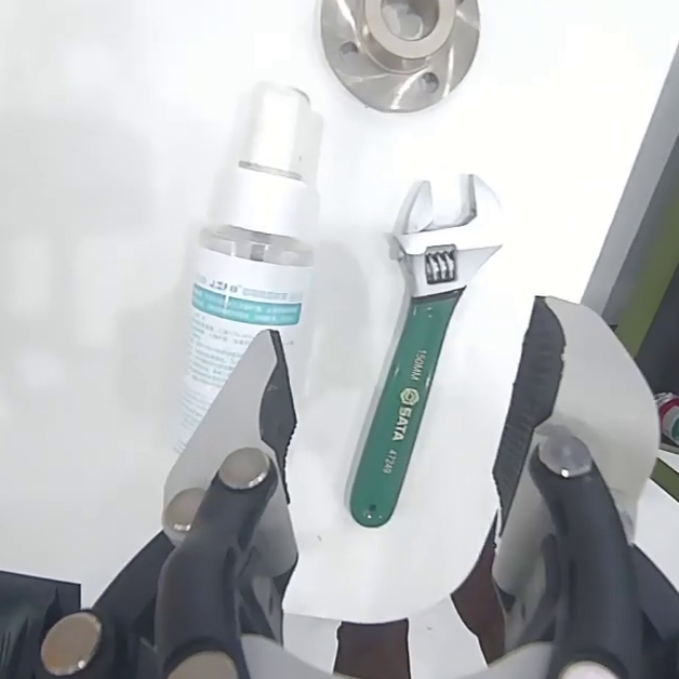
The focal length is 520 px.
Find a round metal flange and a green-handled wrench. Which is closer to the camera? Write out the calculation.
Round metal flange: pixel (401, 18), depth ≈ 17.6 cm
Green-handled wrench: pixel (440, 261), depth ≈ 20.4 cm
Compare the depths: 17.6 < 20.4
Answer: round metal flange
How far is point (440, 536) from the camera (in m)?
0.250
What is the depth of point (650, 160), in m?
0.837
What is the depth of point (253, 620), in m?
0.069
